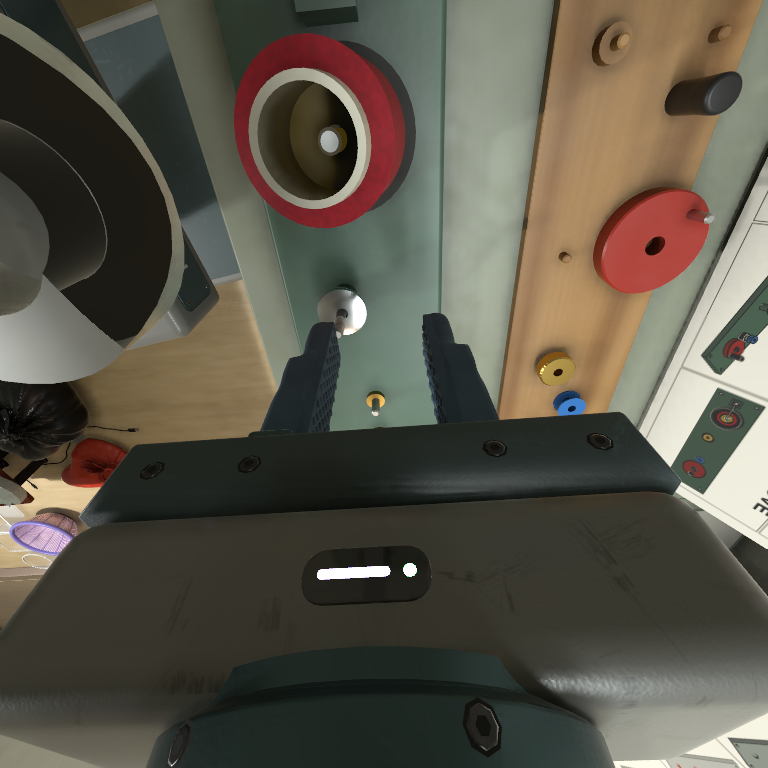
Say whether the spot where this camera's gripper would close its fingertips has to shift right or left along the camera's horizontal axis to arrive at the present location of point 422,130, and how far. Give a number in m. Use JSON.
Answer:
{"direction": "right", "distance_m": 0.021}

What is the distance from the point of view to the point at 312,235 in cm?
20.4

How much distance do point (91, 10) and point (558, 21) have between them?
1054mm

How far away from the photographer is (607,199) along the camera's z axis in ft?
0.66

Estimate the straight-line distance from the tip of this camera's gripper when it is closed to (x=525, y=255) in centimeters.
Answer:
12.0

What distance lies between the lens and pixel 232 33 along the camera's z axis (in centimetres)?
15.5

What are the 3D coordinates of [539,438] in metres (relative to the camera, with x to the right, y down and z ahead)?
(0.032, 0.011, 0.072)

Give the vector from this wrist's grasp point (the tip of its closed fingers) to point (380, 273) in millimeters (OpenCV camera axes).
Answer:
(0, -46, 55)

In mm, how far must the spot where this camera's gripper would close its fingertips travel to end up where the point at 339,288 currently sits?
54

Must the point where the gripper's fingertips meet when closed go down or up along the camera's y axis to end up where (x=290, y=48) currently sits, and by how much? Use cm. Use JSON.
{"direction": "up", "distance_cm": 5.8}

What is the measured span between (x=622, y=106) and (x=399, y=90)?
0.369 feet

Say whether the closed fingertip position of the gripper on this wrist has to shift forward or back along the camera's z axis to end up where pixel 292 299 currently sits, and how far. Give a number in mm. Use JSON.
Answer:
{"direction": "forward", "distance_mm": 64}

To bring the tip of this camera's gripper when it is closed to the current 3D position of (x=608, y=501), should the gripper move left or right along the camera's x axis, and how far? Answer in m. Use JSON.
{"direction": "right", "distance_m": 0.039}

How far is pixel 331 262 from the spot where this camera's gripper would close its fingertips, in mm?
78

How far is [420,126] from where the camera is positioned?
0.17 metres

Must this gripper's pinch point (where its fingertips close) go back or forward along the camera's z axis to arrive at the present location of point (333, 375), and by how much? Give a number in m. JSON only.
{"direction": "back", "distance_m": 0.019}

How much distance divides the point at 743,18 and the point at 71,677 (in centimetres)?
30.7

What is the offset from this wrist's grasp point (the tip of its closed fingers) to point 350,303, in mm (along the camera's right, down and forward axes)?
(-17, -24, 36)

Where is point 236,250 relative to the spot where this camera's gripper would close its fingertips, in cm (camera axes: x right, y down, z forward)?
(-9.1, -6.2, 5.9)

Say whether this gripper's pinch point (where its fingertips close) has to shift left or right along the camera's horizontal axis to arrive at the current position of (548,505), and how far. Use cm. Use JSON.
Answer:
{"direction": "right", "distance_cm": 2.9}
